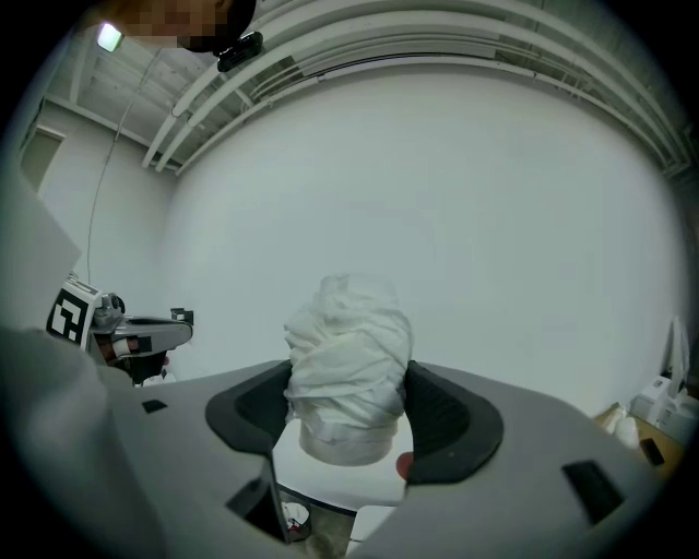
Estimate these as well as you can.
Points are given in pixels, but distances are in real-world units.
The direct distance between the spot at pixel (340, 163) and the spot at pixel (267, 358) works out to 82.3 centimetres.
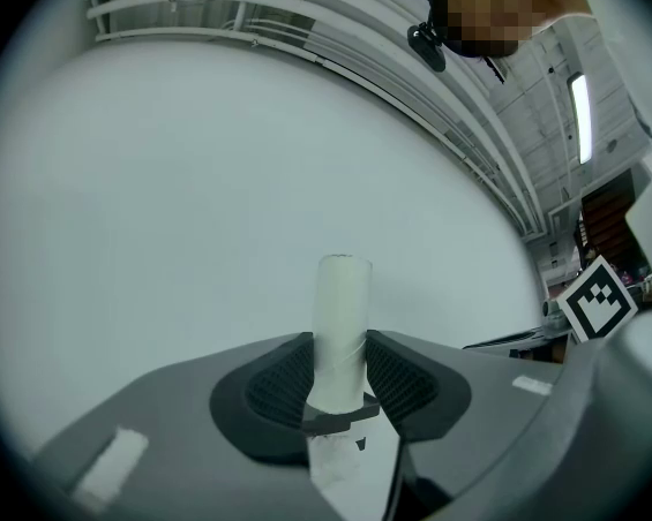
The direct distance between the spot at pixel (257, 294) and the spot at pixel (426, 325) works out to 42.3 centimetres.
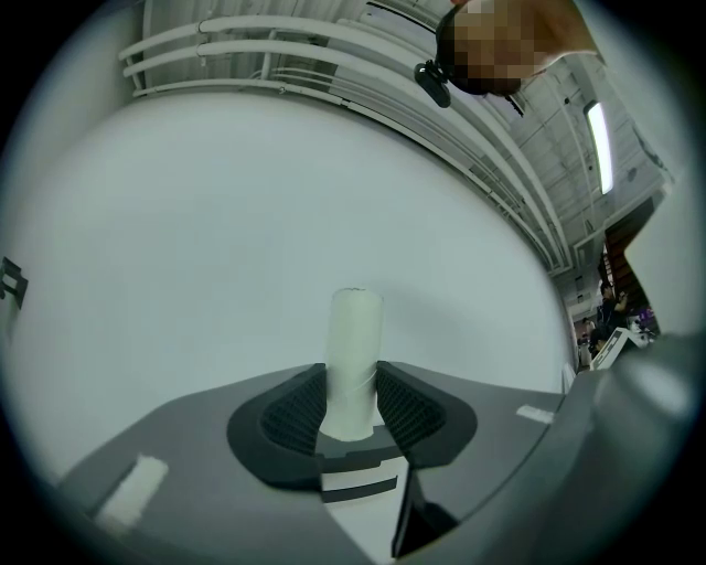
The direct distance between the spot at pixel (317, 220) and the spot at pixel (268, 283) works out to 18.7 centimetres.
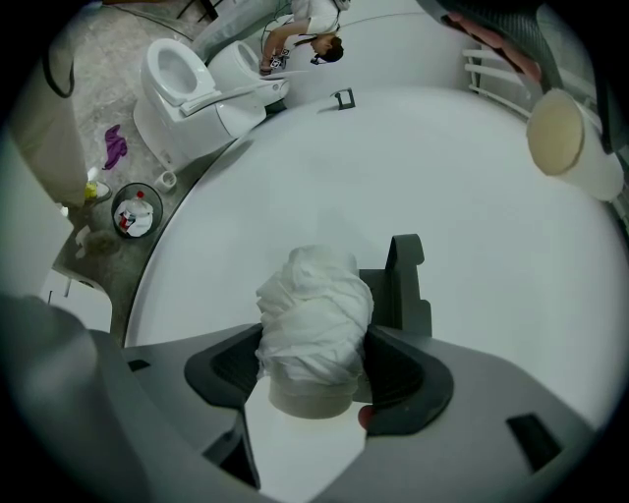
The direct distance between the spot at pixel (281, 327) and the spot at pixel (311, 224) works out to 19.1 centimetres.
